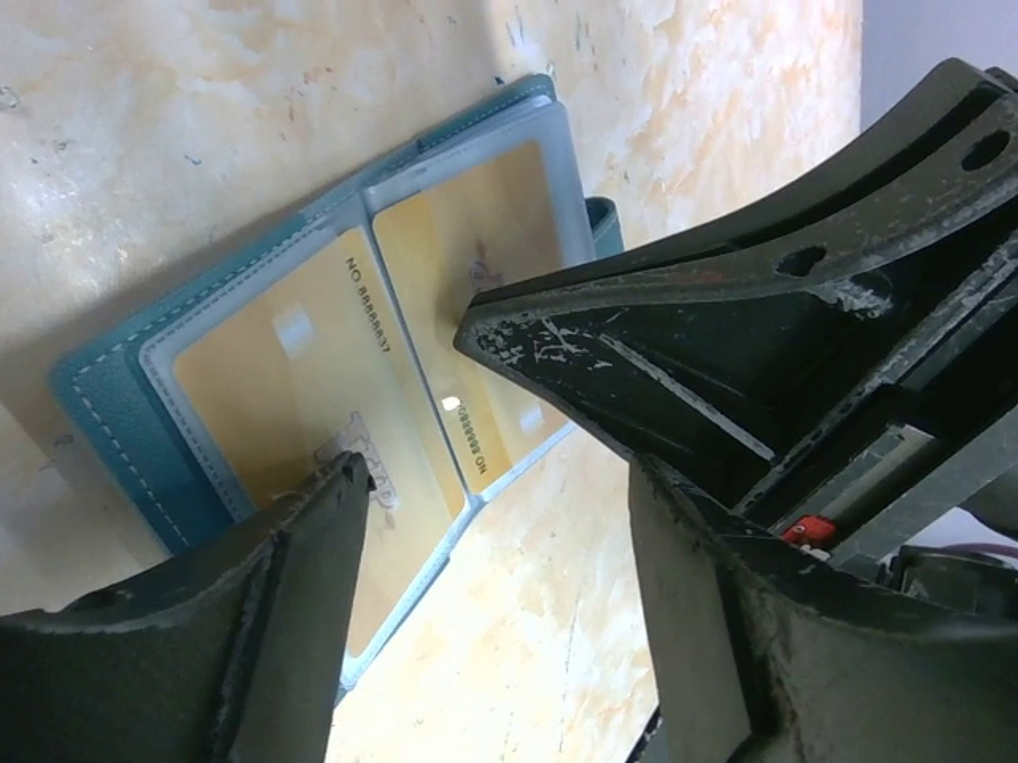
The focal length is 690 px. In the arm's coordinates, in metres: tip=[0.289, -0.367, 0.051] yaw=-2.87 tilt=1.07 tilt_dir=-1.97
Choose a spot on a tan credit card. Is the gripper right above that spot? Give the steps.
Tan credit card: at (299, 380)
Spot straight below the gripper: (396, 449)
Gap right in the picture: about -0.030 m
Gap up in the picture: about 0.020 m
Picture right, in the arm's axes = (cos(yaw), sin(yaw)) = (cos(-2.87), sin(-2.87)) = (-0.963, -0.268)
Picture up, in the arm's axes = (-sin(yaw), cos(yaw)) = (0.268, -0.963)
Move = gap right * picture right + gap up * picture up = -0.030 * (-0.963, -0.268) + 0.020 * (0.268, -0.963) = (0.034, -0.011) m
Target = tip + move = (0.289, -0.367) + (0.034, -0.011) = (0.323, -0.378) m
Distance to move = sqrt(0.034^2 + (-0.011)^2) = 0.036 m
Lined up (within 0.02 m)? 0.036 >= 0.02, so no
